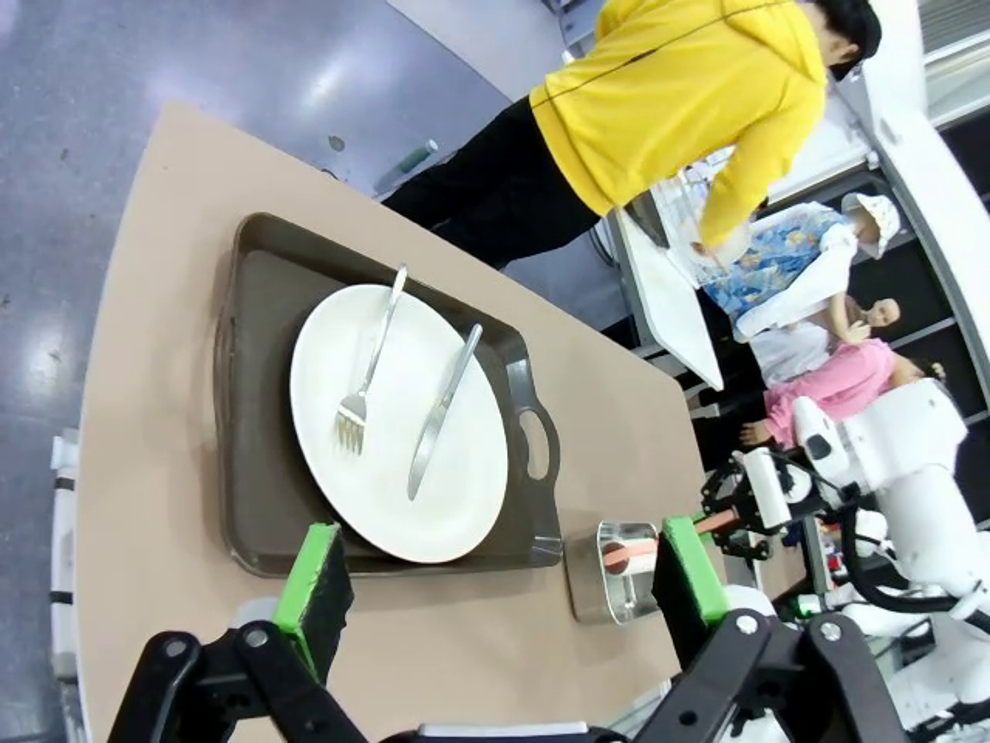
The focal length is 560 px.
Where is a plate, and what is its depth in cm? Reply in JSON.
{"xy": [438, 527], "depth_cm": 47.6}
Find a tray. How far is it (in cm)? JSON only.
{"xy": [286, 267], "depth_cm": 45.6}
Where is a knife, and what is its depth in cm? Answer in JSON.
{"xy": [435, 421], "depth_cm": 52.2}
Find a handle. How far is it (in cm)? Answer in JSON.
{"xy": [399, 274], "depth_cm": 51.4}
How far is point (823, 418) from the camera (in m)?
0.52
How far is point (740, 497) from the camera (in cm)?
58.0
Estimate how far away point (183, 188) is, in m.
0.40
